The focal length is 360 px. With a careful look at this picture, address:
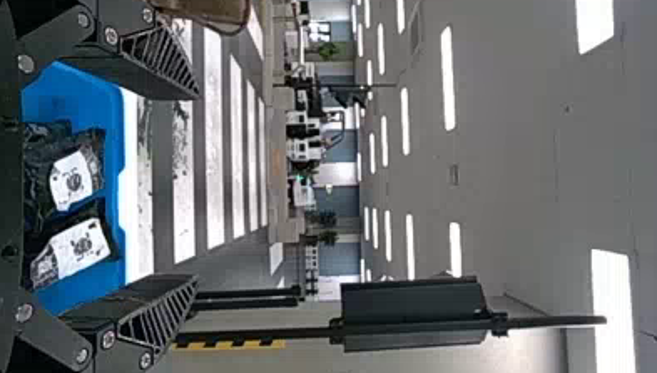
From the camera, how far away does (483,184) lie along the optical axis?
358.4 centimetres

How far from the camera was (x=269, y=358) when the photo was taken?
2348 mm

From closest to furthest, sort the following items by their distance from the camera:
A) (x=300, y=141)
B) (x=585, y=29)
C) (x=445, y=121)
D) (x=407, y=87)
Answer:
(x=585, y=29) → (x=445, y=121) → (x=407, y=87) → (x=300, y=141)

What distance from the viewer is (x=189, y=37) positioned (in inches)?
121.14

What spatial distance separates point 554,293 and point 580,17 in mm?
1813

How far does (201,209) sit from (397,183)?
198.13 inches

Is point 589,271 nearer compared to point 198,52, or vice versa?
point 589,271

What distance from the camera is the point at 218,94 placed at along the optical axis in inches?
151.53

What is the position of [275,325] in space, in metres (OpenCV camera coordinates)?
(-0.368, 0.954, 2.474)

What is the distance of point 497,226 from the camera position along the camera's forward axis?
10.941 ft

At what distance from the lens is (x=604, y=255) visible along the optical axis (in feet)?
6.706

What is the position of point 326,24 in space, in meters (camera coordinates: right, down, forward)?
(-0.051, -4.535, 10.069)

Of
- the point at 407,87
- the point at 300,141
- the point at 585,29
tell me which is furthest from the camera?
the point at 300,141

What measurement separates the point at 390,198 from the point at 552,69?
6.043m

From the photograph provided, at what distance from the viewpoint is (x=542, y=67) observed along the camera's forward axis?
2.583 meters

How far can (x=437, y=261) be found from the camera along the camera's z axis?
16.783 feet

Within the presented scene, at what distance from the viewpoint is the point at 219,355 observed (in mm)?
2332

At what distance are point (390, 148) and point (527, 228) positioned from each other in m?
5.451

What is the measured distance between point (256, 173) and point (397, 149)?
9.921 feet

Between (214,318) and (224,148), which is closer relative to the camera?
(214,318)

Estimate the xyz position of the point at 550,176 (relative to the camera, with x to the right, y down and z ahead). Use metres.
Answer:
(1.556, -0.071, 2.525)

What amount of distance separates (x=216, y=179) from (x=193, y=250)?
940 mm

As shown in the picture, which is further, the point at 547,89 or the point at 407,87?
the point at 407,87
